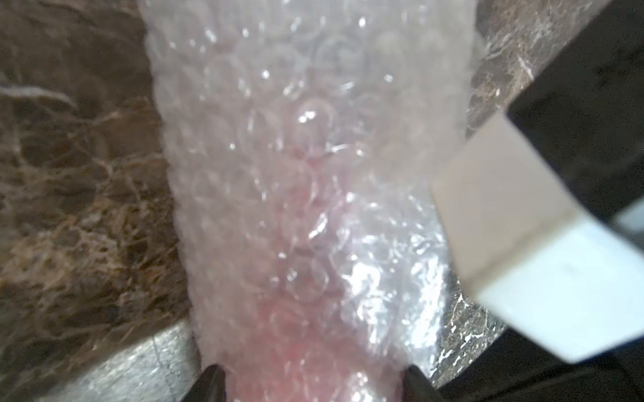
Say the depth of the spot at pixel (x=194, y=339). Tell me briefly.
Roughly 112 mm from the viewpoint.
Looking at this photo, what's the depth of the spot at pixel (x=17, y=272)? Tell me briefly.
Close to 80 mm.
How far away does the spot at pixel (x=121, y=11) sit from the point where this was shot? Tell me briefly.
The camera is 82 mm from the spot at pixel (x=121, y=11).
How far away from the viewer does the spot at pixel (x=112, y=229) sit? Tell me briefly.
Roughly 91 mm from the viewpoint.
